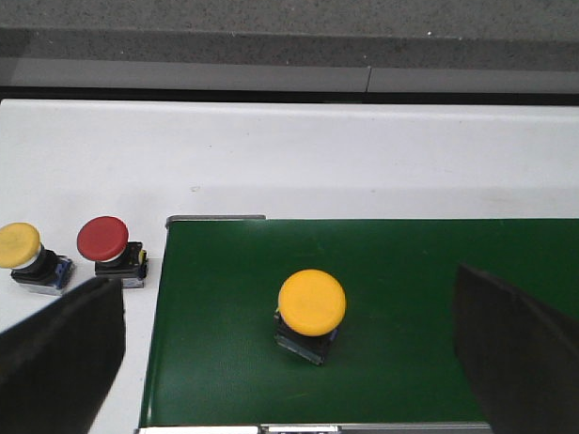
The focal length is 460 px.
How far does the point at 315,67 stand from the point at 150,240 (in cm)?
24.4

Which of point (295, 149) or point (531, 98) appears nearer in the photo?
point (295, 149)

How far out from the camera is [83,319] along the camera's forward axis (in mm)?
82

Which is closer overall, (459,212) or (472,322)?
(472,322)

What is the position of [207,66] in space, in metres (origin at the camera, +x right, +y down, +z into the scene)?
(-0.087, -0.159, 0.480)

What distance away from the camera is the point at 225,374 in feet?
1.027

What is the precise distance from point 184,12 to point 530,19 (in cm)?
33.8

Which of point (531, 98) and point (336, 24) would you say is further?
point (531, 98)

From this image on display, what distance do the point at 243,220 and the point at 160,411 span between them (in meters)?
0.146

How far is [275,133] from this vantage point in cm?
50.1

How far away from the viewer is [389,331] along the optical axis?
1.076 ft

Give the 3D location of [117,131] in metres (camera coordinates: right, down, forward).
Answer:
(-0.187, -0.094, 0.499)

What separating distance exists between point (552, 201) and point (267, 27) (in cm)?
32.8

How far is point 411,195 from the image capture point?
46.4cm

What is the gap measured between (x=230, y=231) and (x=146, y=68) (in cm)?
23.4

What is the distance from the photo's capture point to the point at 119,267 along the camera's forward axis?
1.250ft

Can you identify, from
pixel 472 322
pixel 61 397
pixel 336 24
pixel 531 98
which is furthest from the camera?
pixel 531 98

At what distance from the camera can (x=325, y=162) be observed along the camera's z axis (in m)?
0.482

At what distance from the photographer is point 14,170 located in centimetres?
47.3

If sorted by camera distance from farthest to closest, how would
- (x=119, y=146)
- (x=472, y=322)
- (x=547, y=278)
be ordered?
(x=119, y=146)
(x=547, y=278)
(x=472, y=322)

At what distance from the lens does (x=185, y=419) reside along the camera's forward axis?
0.299 metres

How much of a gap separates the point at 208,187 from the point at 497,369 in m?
0.403

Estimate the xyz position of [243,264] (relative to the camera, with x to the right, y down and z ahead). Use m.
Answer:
(-0.035, 0.036, 0.352)
